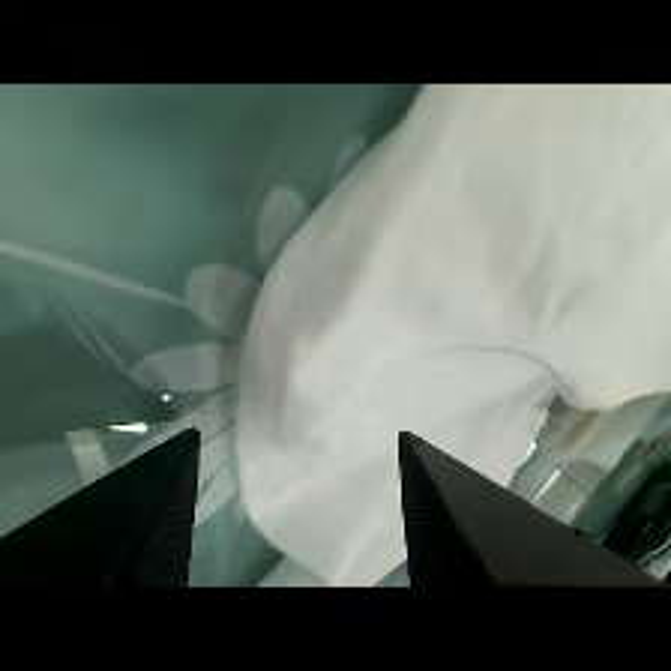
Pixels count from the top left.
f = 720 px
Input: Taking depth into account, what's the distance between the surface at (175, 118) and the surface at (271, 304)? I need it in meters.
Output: 0.057m or so.
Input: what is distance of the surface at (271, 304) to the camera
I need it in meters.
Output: Around 0.170m.
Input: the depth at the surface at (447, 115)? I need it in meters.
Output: About 0.172m from the camera.
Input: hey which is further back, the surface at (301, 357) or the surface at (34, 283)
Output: The surface at (301, 357) sits farther back.
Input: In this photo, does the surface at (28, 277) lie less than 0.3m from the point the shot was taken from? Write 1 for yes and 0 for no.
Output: 1
